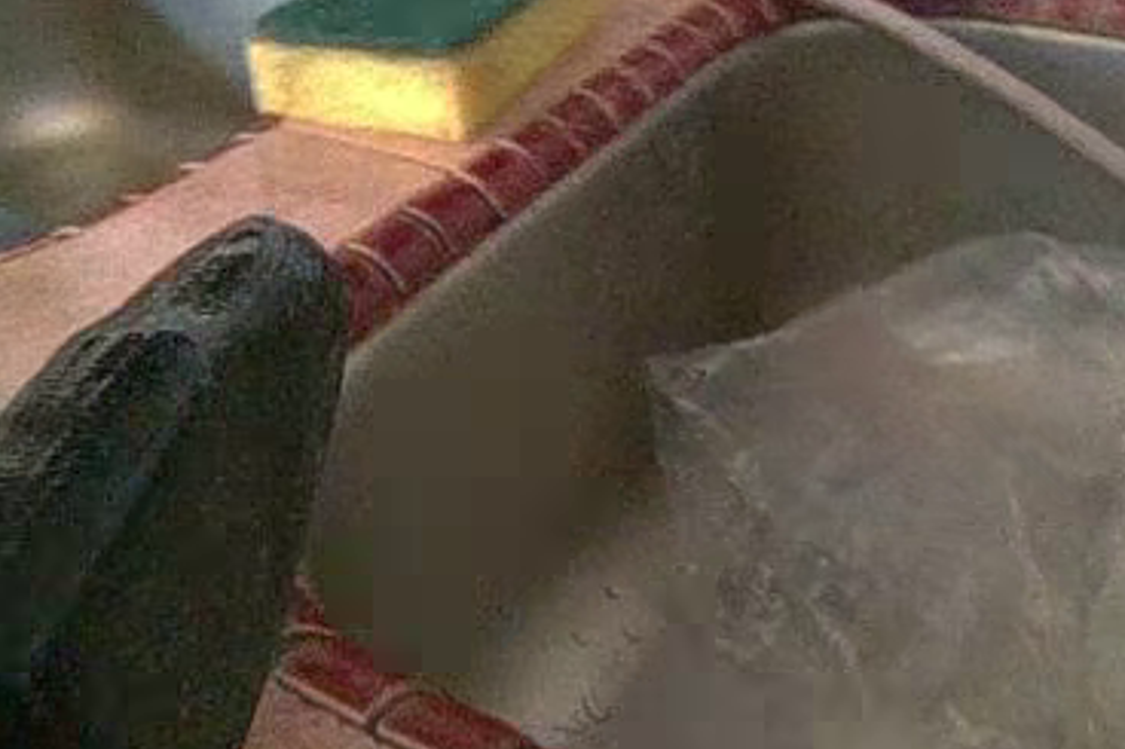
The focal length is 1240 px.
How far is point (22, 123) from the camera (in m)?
0.667
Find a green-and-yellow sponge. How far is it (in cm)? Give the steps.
Pixel: (432, 32)
Edge pixels: (275, 9), (566, 46)
Size in pixels = √((566 − 275)² + (46 − 9)²) = 293 px
Real size ≈ 8.2 cm
Distance = focal length × real size / size in pixels = 1240 × 8.2 / 293 = 34.7 cm
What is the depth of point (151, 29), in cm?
64.1
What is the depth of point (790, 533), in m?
0.357
